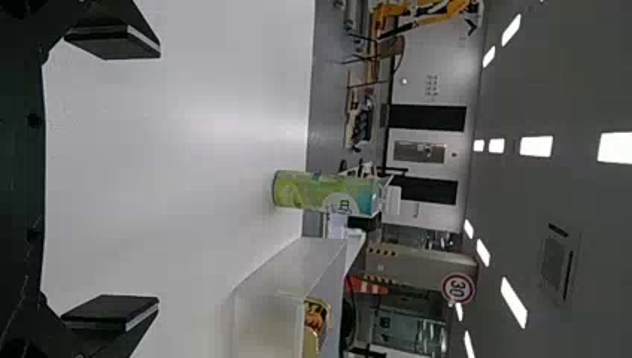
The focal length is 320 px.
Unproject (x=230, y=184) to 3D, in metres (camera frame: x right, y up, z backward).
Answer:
(-0.096, -0.007, -0.358)

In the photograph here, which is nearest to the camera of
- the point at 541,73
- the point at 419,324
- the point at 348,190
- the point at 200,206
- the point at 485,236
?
the point at 200,206

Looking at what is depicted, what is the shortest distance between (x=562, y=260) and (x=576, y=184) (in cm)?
83.8

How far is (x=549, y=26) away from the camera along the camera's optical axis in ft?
14.479

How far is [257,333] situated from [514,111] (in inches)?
239.52

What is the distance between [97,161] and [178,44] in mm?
117

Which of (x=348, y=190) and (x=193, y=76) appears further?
(x=348, y=190)

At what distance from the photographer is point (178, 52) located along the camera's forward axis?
260 millimetres

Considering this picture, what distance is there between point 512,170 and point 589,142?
2.001 metres

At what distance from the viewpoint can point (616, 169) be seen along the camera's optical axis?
2.812 meters

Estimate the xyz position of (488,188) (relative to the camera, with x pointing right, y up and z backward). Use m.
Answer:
(3.426, -0.218, -6.406)

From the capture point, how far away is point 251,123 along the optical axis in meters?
0.391

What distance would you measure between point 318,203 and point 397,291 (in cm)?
893.0

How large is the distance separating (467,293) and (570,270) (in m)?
1.445

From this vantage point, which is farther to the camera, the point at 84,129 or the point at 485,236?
the point at 485,236

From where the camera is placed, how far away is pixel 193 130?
0.947 ft

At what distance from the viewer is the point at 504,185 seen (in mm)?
5490

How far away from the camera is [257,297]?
0.383m

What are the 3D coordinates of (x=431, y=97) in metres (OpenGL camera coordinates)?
(2.693, 1.877, -7.530)

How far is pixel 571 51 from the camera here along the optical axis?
3.787 meters

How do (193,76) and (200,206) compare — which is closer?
(193,76)

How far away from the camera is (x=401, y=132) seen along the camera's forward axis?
7.949 metres

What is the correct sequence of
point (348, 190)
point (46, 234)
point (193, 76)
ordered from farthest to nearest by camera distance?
point (348, 190)
point (193, 76)
point (46, 234)
